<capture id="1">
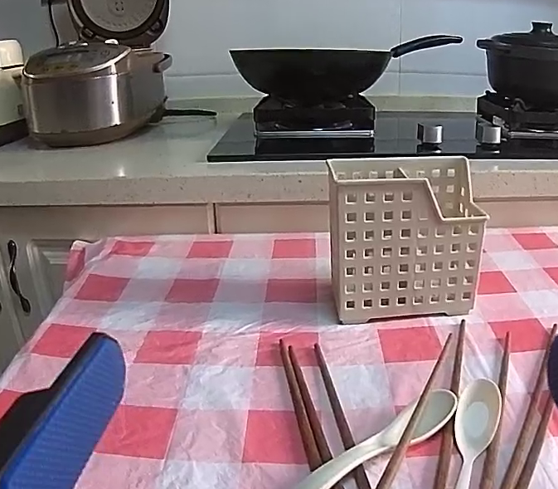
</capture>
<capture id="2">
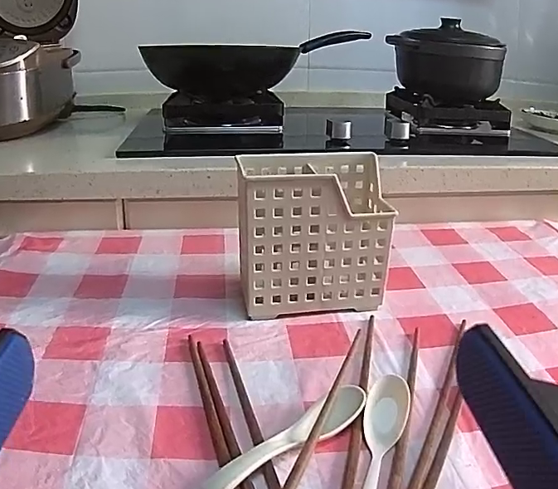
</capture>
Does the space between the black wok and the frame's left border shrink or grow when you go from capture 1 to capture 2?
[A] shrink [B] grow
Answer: A
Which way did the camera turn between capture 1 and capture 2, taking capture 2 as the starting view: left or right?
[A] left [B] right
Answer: A
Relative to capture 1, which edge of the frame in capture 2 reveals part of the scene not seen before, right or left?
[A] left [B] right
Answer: B
